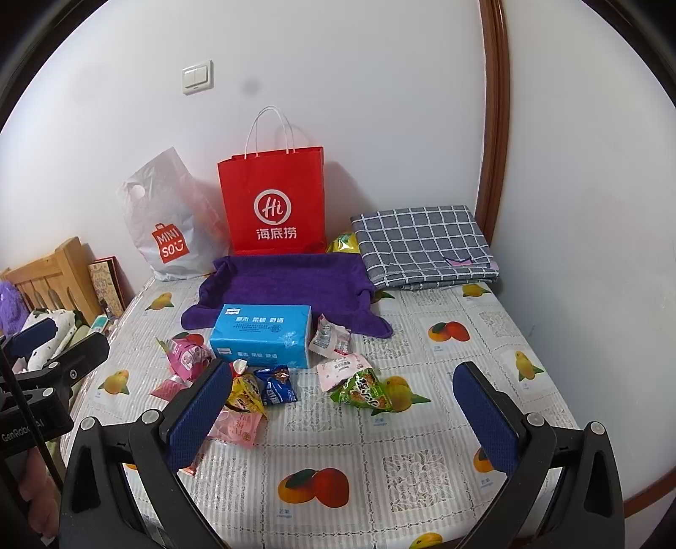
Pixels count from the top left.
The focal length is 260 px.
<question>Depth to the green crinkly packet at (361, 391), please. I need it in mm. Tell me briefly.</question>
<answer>312 mm, roughly.</answer>
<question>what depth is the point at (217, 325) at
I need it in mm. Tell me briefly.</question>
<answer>378 mm, roughly.</answer>
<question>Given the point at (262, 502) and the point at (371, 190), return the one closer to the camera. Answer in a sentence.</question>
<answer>That would be the point at (262, 502).</answer>
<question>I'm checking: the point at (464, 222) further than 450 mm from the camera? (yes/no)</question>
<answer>yes</answer>
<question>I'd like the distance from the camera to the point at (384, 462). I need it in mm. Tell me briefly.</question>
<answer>Close to 263 mm.</answer>
